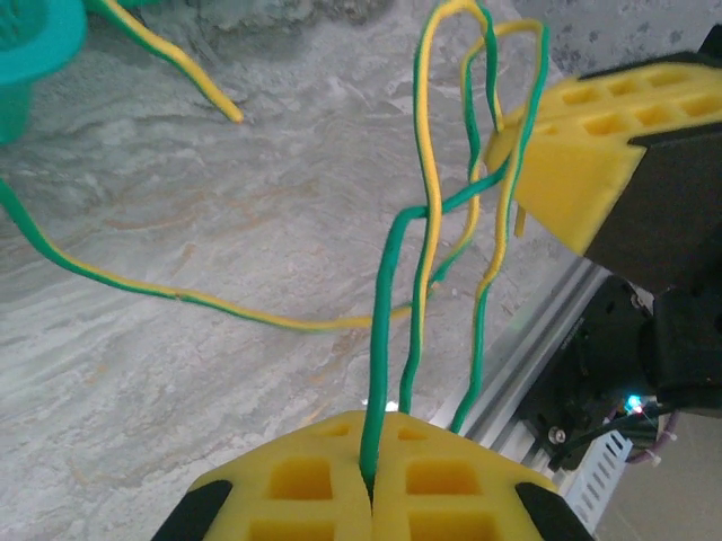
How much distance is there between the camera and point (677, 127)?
110 mm

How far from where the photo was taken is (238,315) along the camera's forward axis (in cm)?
28.4

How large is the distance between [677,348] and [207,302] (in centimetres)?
31.4

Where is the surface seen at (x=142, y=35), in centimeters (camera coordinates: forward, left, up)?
(29.9, 15.3, 16.1)

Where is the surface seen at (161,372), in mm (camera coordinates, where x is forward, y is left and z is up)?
(257, 119, -59)

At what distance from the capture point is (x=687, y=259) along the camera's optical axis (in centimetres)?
13.0

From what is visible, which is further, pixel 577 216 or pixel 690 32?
pixel 690 32

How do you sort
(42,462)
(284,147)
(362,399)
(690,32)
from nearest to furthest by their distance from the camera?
1. (42,462)
2. (362,399)
3. (284,147)
4. (690,32)

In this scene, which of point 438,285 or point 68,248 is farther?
point 438,285

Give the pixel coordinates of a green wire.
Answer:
(378, 338)

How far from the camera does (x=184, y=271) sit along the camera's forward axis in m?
0.28

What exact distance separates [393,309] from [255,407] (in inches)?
4.71

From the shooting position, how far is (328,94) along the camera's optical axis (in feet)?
1.18

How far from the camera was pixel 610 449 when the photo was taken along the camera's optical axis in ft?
1.29

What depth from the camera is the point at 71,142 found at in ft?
0.88

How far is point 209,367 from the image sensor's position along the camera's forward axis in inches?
10.58

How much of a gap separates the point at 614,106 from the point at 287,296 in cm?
22.6

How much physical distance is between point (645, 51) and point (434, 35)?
0.882 feet
